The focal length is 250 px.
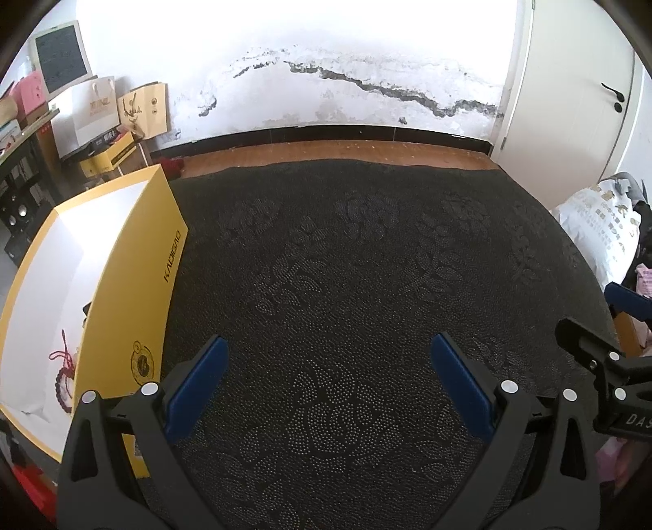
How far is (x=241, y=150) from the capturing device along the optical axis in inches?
54.61

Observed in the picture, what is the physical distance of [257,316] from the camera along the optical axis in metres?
0.232

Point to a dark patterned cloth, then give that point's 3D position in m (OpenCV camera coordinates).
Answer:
(346, 265), at (0.022, 0.002, 0.272)

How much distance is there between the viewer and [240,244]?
29.0 cm

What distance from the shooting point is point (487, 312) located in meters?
0.232

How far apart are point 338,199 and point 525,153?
5.347 ft

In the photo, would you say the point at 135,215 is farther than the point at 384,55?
No

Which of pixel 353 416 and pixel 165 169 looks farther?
pixel 165 169

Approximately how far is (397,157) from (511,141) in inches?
35.10

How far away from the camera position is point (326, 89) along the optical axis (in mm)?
1196

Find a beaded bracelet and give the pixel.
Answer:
(61,385)

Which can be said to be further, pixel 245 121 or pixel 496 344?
pixel 245 121

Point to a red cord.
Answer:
[63,354]

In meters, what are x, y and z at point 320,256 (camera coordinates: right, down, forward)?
(-0.007, -0.008, 0.279)

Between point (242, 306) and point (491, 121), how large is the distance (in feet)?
6.583

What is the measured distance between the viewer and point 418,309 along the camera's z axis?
238 millimetres

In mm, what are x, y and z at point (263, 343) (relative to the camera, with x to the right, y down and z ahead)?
(-57, 73, 214)

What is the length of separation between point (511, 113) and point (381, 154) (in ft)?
3.429

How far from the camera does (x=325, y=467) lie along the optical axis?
14.7 cm

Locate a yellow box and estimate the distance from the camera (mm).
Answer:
(135,294), 168 mm

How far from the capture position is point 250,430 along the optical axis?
0.539 ft
